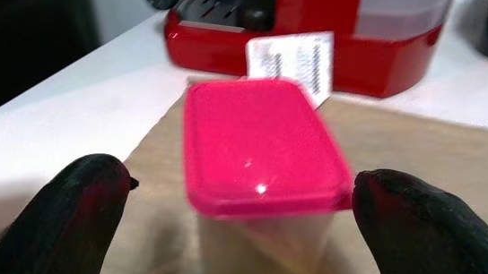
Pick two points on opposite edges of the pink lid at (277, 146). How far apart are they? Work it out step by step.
True size ≈ 5.7 cm
Endpoints: (184, 152), (334, 143)
Apparent size = sqrt((334 - 184)^2 + (152 - 143)^2) = 150 px
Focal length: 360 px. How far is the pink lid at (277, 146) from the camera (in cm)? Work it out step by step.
Depth = focal length * true size / apparent size = 360 * 5.7 / 150 = 13.7 cm
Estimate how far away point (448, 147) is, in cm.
23.7
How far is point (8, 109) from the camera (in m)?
0.28
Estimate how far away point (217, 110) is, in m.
0.16
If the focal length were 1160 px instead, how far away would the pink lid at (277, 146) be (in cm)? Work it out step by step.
Depth = focal length * true size / apparent size = 1160 * 5.7 / 150 = 44.1 cm
